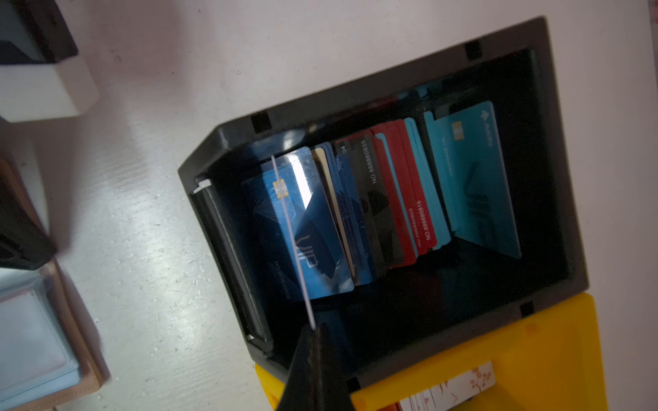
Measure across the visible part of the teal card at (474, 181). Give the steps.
Real size ~ 8.5 cm
Edges: (459, 111), (490, 249)
Size in pixels = sqrt((490 - 459)**2 + (249 - 111)**2) = 141 px
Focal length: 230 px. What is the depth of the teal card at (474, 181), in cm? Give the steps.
Depth = focal length * real size / size in pixels = 230 * 8.5 / 141 = 13.9 cm
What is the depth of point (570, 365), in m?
0.121
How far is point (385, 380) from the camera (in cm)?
10.4
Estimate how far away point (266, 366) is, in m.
0.129
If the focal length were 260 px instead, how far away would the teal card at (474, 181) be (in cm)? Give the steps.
Depth = focal length * real size / size in pixels = 260 * 8.5 / 141 = 15.7 cm
